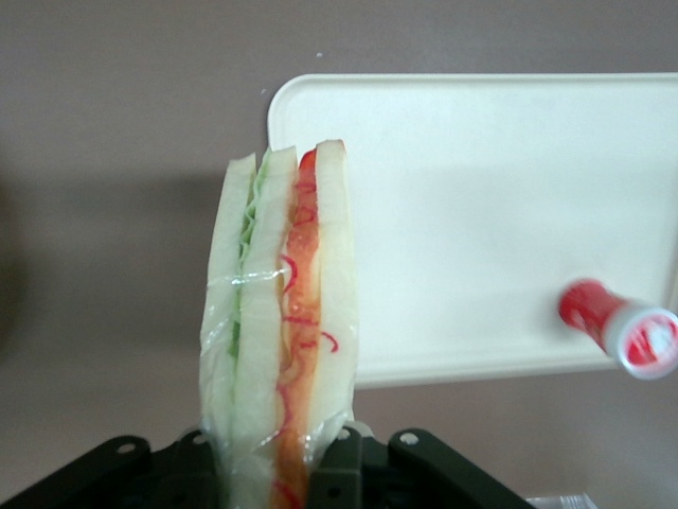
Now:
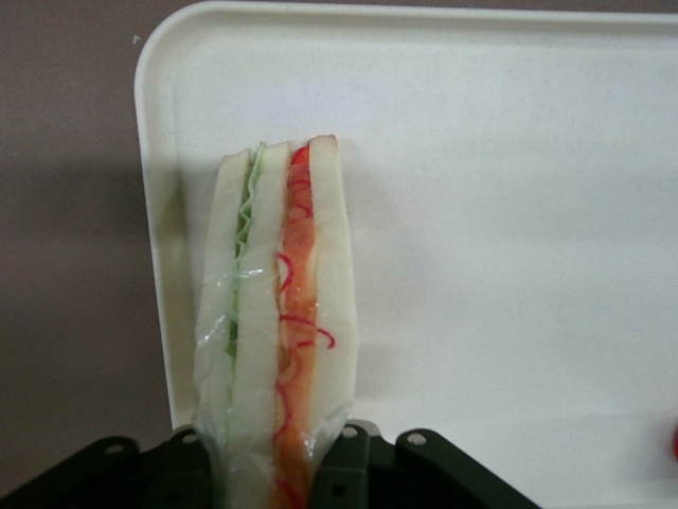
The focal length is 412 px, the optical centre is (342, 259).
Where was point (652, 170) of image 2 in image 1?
[536, 156]
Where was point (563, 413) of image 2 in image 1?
[497, 296]
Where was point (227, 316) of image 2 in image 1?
moved
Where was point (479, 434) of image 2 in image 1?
[450, 311]
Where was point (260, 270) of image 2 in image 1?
moved
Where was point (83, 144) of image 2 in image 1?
[231, 151]
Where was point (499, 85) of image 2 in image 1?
[453, 113]
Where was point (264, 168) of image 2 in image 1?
moved
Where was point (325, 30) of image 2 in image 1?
[361, 87]
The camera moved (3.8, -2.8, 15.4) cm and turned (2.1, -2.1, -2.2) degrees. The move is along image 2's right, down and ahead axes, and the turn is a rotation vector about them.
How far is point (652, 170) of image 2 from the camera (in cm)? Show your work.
In image 1: (536, 156)
Lens distortion: small
Corrected for the turn = (536, 156) rotated by (-2.1, 2.1, 2.2) degrees = (557, 178)
Disparity in x = 557 - 652 = -95 px
Pixels from centre = 557 - 342 = 215 px
Depth = (focal length * move right - pixels from centre * move ahead) / disparity = (412 * 3.8 - 215 * 15.4) / (-95) = (1565.6 - 3311) / (-95) = -1745.4 / (-95) = 18.4 cm
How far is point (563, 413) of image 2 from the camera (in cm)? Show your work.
In image 1: (497, 296)
Lens distortion: small
Corrected for the turn = (497, 296) rotated by (-2.1, 2.1, 2.2) degrees = (513, 318)
Disparity in y = 318 - 413 = -95 px
Pixels from centre = 318 - 259 = 59 px
Depth = (focal length * move down - pixels from centre * move ahead) / disparity = (412 * (-2.8) - 59 * 15.4) / (-95) = (-1153.6 - 908.6) / (-95) = -2062.2 / (-95) = 21.7 cm
